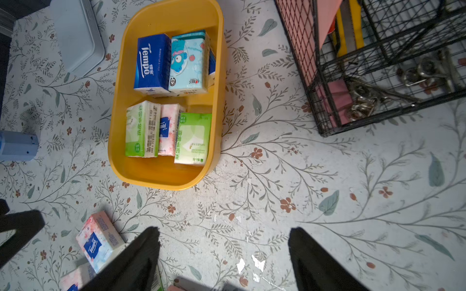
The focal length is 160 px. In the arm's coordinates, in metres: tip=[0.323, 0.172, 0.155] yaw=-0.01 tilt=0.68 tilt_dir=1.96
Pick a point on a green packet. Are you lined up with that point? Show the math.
Green packet: pixel (191, 149)
Where the gripper would land if lowered vertically: (257, 197)
Gap right in the image ≈ -0.087 m
Gap up in the image ≈ 0.062 m
Image right, in the arm's axes = (cos(yaw), sin(yaw)) = (cos(-0.01), sin(-0.01)) = (1.000, -0.010)
Image up, in the arm's axes = (-sin(yaw), cos(yaw)) = (0.010, 1.000)
Move = gap right · image right + gap up · image up = -0.087 · (1.000, -0.010) + 0.062 · (0.010, 1.000) = (-0.086, 0.063) m
Goal = tip + move = (0.323, 0.172) + (-0.086, 0.063) = (0.237, 0.235) m
Length of the move = √((-0.086)² + 0.063²) = 0.107 m
Lined up (within 0.02 m)? 0.107 ≥ 0.02, so no
